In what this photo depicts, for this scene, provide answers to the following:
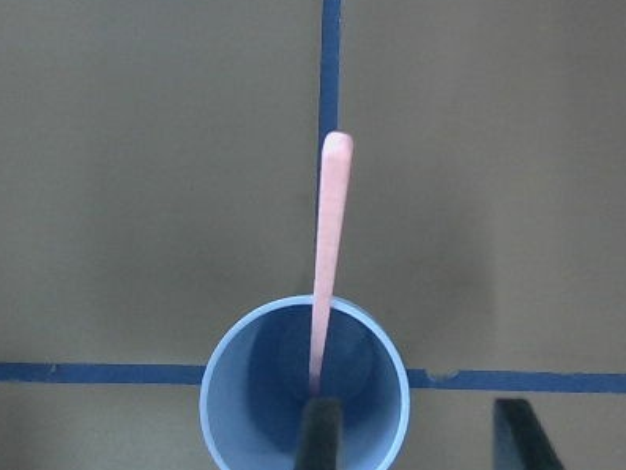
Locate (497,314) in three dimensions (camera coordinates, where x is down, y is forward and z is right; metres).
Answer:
(0.041, 0.375, 0.095)

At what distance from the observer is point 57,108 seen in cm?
40.2

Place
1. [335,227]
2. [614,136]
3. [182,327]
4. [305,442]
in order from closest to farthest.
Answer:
[305,442] → [335,227] → [614,136] → [182,327]

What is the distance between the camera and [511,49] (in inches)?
14.68

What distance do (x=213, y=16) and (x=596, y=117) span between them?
0.694ft

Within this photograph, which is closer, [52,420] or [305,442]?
[305,442]

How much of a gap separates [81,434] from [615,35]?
35.0cm

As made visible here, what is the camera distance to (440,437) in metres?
0.38

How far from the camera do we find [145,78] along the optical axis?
39.6 centimetres

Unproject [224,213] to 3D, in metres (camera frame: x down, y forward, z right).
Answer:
(-0.012, 0.392, -0.047)

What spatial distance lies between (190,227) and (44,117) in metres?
0.10

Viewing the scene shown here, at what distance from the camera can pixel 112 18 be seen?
398mm

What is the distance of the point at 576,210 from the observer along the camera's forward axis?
37.0cm

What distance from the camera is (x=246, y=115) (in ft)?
1.28

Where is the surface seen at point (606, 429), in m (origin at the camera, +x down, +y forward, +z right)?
(0.099, 0.369, 0.149)

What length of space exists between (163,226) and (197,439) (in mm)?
112

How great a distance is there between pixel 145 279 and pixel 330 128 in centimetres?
12.6

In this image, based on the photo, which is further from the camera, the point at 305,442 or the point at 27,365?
the point at 27,365

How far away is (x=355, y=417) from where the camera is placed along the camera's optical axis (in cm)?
35.9

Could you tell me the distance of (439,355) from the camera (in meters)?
0.38

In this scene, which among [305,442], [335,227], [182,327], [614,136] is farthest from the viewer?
[182,327]

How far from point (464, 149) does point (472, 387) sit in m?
0.12

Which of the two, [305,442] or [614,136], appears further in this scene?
[614,136]
